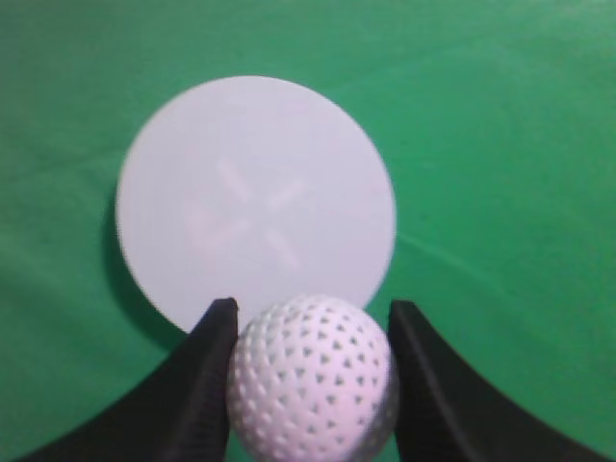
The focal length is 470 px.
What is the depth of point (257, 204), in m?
0.207
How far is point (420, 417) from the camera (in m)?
0.085
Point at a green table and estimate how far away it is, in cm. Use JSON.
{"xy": [501, 143], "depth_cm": 20.0}
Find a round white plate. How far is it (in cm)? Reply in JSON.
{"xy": [255, 198], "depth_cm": 20.7}
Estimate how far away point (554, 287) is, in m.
0.196
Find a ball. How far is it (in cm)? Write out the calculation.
Location: (314, 380)
Edges: (231, 378), (397, 378)
Size in the image = 397 - 231 = 166 px
Real size ~ 3.4 cm
Distance from the camera = focal length * real size / size in the image = 470 * 3.4 / 166 = 9.6 cm
